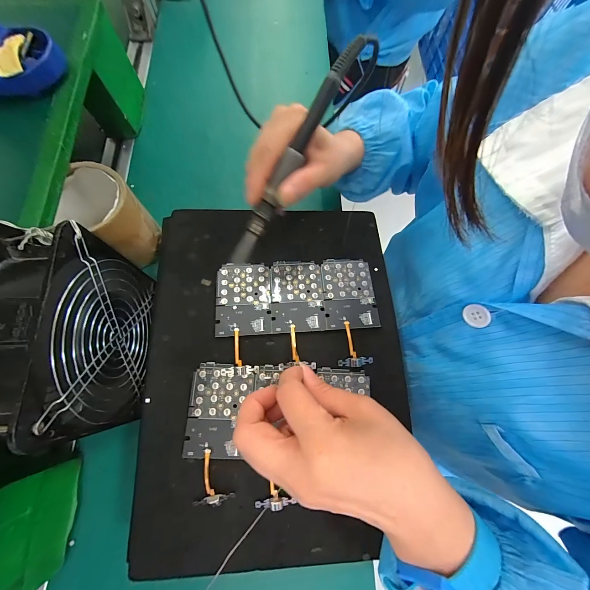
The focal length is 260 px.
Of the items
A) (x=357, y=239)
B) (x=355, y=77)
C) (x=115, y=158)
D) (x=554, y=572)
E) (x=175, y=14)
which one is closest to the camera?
(x=554, y=572)

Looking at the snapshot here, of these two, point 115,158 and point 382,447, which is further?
point 115,158

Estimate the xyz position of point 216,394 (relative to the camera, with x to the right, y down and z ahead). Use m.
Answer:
(-0.073, 0.093, 0.238)

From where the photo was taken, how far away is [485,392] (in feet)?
0.646

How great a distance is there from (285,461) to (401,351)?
206 mm

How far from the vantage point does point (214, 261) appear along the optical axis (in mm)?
291

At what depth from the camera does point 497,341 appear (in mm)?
200

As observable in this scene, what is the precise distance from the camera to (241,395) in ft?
0.786

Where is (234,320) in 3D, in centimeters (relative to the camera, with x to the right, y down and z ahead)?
(-6.1, 2.7, 26.1)

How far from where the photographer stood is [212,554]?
21.1 cm

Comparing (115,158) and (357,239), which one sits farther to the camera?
(115,158)

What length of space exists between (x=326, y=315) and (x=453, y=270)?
124mm

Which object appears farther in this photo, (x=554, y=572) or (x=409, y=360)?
(x=409, y=360)

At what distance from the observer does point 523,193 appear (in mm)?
170

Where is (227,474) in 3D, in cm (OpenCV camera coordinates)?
(-5.9, 15.7, 22.3)

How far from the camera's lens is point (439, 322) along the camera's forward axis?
24.8 cm

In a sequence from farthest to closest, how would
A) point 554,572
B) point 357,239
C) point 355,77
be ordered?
point 355,77
point 357,239
point 554,572

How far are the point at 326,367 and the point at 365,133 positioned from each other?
0.817 ft

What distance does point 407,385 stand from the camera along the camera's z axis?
0.289m

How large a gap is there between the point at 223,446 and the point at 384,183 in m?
0.338

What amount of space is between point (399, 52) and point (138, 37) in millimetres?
609

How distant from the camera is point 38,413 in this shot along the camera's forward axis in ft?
0.505

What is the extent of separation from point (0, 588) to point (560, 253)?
438 mm
